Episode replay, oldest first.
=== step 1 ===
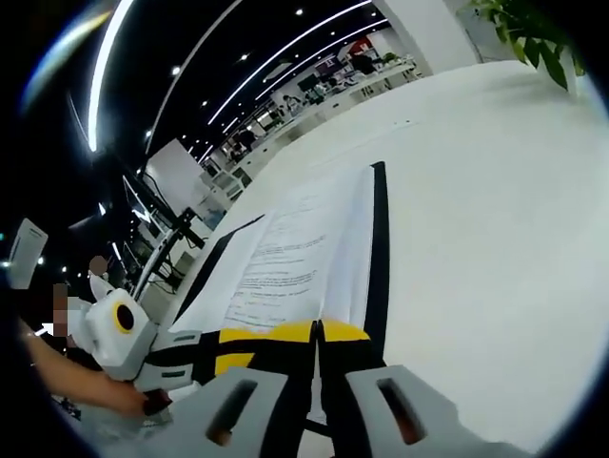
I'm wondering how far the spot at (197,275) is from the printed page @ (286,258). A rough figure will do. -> About 36 cm.
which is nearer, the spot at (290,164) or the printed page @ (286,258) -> Should be the printed page @ (286,258).
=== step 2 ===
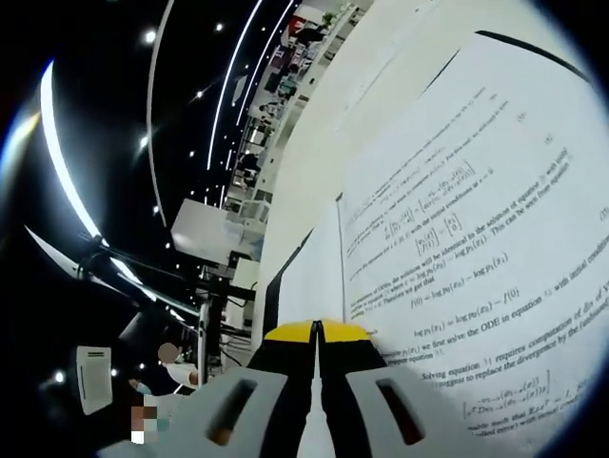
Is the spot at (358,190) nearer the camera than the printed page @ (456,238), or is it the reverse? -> Closer: the printed page @ (456,238)
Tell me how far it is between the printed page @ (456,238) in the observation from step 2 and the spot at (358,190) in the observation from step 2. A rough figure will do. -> About 9 cm, straight-line.
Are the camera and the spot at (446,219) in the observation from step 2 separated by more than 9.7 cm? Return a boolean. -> False
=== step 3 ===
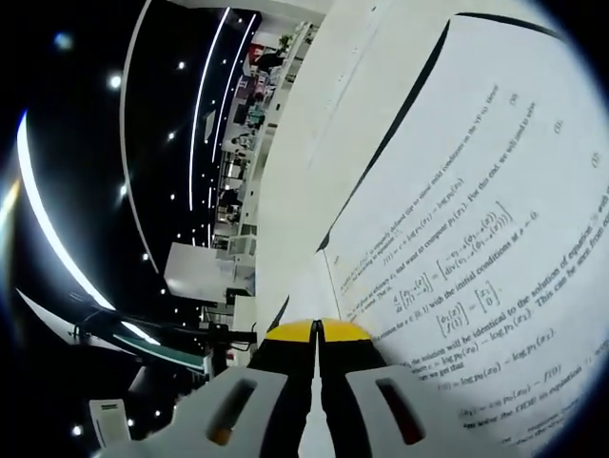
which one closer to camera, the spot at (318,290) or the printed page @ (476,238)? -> Closer: the printed page @ (476,238)
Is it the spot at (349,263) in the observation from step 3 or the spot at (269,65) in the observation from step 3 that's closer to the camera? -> The spot at (349,263) in the observation from step 3 is in front.
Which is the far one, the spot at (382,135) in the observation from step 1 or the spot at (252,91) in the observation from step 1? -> That would be the spot at (252,91) in the observation from step 1.
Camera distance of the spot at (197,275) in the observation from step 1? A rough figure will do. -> About 47 cm from the camera.
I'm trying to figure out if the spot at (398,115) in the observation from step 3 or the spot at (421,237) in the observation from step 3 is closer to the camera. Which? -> The nearer one is the spot at (421,237) in the observation from step 3.
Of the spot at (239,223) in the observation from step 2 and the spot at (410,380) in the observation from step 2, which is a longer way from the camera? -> The spot at (239,223) in the observation from step 2 is the farther one.
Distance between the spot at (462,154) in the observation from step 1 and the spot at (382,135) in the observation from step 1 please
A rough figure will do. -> Approximately 21 cm.
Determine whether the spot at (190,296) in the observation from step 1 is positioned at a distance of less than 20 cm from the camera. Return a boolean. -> False
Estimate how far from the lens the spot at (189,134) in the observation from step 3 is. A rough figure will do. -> Depth: 366 cm.
